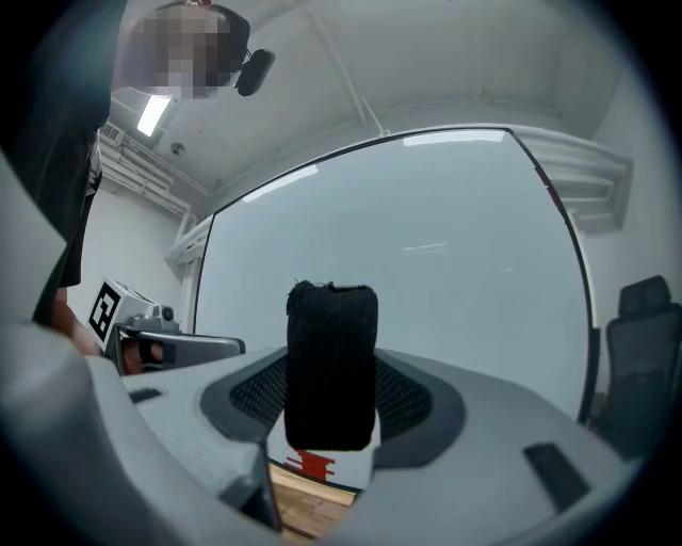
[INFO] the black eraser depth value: 8.8 cm
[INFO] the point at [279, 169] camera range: 192.7 cm
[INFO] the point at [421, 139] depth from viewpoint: 36.9 cm
